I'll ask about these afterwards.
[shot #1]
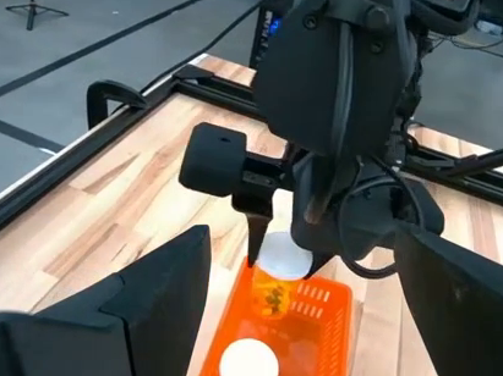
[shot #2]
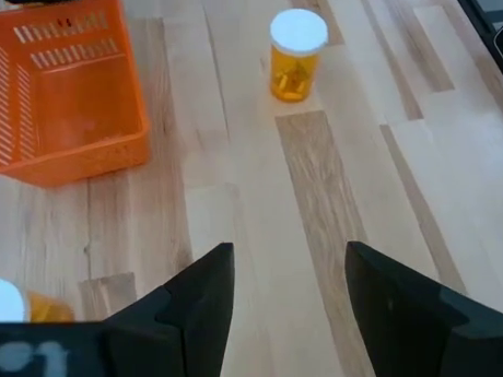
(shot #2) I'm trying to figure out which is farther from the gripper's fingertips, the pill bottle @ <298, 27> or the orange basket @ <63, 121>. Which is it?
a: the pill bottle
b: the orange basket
b
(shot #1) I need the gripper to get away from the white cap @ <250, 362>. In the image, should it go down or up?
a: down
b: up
b
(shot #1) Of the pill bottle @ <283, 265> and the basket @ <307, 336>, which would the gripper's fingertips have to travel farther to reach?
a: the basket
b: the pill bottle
a
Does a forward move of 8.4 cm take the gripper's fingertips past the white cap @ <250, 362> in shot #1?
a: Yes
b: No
b
